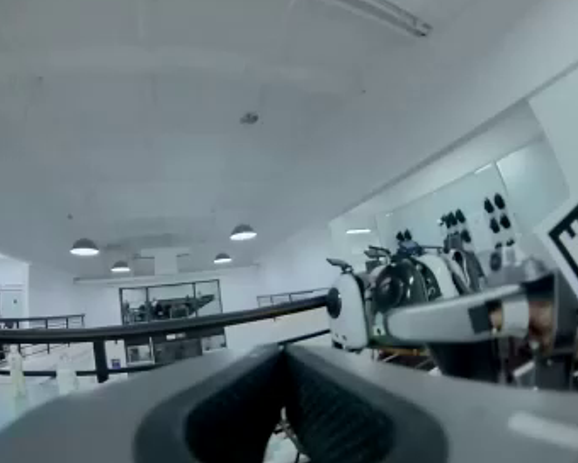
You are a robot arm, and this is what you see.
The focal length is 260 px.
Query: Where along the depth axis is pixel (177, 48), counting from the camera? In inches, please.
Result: Roughly 86.0 inches
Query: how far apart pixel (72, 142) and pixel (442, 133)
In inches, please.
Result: Roughly 196.6 inches
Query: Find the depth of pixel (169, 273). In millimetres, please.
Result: Roughly 6302 millimetres
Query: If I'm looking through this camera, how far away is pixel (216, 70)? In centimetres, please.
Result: Roughly 259.7 centimetres
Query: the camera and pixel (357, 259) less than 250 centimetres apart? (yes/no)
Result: No
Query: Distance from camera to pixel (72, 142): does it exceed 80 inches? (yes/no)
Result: Yes
